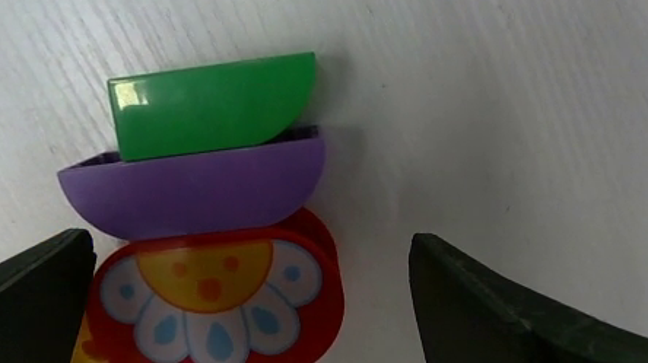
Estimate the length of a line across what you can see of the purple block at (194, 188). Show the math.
Real span ≈ 6.0 cm
Edge pixels: (70, 204), (321, 172)
Apparent span = √((321 − 70)² + (204 − 172)²) = 253 px
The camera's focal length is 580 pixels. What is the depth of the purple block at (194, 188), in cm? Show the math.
Depth = focal length × real span ÷ apparent span = 580 × 6.0 ÷ 253 = 13.8 cm
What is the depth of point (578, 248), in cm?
16.2
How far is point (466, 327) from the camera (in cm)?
10.7
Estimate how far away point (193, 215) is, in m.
0.14
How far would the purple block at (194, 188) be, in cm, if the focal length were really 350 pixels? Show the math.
Depth = focal length × real span ÷ apparent span = 350 × 6.0 ÷ 253 = 8.3 cm
